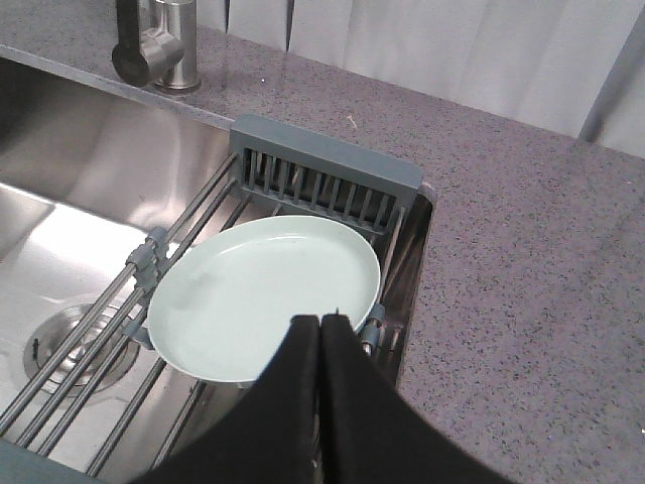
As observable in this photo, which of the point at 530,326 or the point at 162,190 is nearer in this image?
the point at 530,326

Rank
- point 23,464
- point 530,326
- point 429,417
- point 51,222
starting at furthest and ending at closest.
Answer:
point 51,222 → point 530,326 → point 429,417 → point 23,464

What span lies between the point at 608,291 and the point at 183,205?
44.2 cm

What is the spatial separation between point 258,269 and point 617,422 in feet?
0.933

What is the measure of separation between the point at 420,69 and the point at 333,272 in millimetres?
304

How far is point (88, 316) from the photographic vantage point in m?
0.330

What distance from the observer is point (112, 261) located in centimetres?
61.1

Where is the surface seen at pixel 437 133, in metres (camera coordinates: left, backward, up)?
(-0.129, -0.548, 0.101)

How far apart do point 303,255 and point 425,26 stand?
30.5 cm

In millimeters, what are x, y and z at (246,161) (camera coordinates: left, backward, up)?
(77, -515, 66)

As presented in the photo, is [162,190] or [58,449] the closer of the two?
[58,449]

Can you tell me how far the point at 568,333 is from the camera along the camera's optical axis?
36.8 cm

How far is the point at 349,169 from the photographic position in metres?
0.478

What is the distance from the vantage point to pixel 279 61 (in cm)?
61.0

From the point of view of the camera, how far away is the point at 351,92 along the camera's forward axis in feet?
1.917

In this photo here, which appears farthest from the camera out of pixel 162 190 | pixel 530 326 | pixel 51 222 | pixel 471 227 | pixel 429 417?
pixel 51 222

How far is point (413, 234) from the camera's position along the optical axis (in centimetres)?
45.4

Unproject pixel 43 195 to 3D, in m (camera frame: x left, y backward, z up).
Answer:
(0.362, -0.660, 0.040)

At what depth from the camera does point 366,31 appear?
59.1cm

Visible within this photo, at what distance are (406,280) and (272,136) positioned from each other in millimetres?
197

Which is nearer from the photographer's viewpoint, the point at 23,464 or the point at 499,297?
the point at 23,464

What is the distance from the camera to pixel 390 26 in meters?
0.577

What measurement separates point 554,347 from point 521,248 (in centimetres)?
10.0
